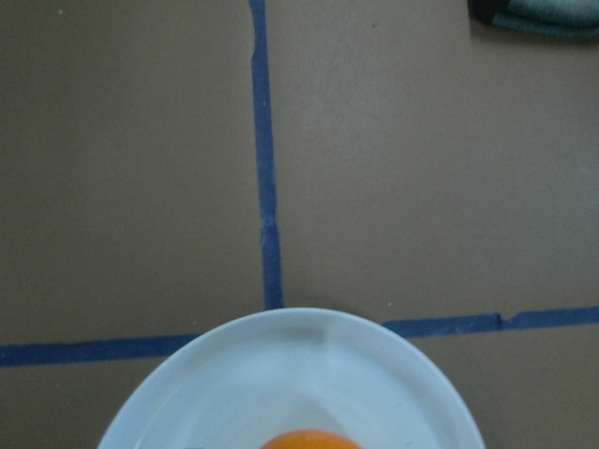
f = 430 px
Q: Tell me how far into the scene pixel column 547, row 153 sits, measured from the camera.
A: About 0.270 m
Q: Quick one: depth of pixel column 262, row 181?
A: About 0.240 m
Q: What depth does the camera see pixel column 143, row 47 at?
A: About 0.247 m
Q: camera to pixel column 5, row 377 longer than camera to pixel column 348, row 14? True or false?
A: False
